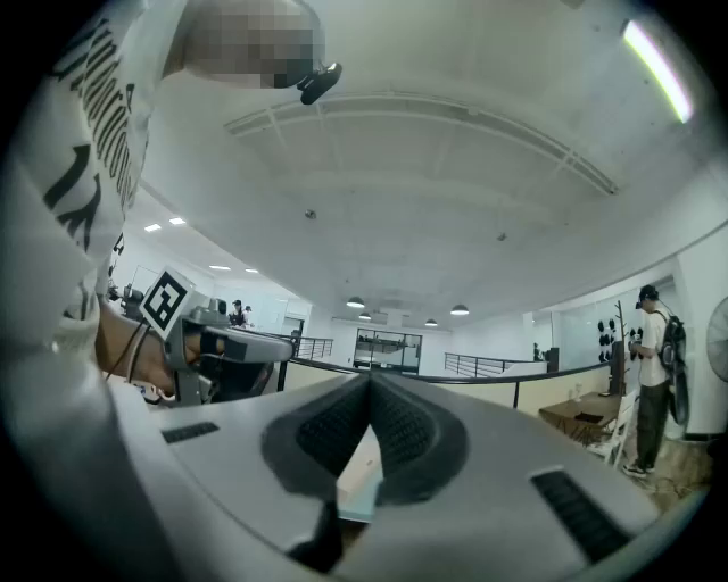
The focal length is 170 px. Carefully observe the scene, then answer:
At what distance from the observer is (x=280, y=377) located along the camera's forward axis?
108.1 centimetres

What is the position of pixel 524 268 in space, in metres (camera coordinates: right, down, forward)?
(3.649, -0.439, 3.267)

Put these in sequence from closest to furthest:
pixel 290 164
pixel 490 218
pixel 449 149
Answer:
pixel 449 149 < pixel 290 164 < pixel 490 218

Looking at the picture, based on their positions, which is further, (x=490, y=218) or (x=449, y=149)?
(x=490, y=218)

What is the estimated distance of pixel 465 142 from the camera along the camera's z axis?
5.384ft

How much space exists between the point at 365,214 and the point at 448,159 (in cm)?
182.6

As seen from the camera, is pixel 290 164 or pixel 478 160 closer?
pixel 478 160

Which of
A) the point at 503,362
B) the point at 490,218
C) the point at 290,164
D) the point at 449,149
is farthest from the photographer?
the point at 503,362

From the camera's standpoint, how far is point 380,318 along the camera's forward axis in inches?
303.18

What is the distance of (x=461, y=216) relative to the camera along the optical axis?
2.911 metres

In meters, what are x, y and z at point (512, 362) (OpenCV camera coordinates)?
(3.750, 2.006, 3.592)

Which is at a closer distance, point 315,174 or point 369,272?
point 315,174

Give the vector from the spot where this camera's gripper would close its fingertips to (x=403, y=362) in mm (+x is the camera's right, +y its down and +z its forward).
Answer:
(1429, 3369, 7250)

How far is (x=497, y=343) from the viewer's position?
4.553 meters

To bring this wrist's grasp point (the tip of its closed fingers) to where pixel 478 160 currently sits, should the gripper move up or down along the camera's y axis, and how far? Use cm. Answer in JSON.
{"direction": "up", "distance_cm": 182.0}

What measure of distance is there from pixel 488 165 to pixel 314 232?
12.275ft

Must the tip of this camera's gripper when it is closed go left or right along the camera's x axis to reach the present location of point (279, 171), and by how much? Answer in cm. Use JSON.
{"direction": "left", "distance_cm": 156.0}

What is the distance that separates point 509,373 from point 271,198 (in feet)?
17.484

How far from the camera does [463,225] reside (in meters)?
3.104

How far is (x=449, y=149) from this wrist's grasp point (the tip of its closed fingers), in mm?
2757

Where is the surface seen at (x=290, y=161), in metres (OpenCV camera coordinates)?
(-1.294, -1.994, 2.207)

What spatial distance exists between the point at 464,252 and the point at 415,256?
1250mm

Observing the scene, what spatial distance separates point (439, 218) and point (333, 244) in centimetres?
265.4

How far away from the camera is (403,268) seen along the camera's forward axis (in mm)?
5113

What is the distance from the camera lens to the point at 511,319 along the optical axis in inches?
162.22

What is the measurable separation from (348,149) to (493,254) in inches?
154.08

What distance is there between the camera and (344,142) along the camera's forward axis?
1.931 meters
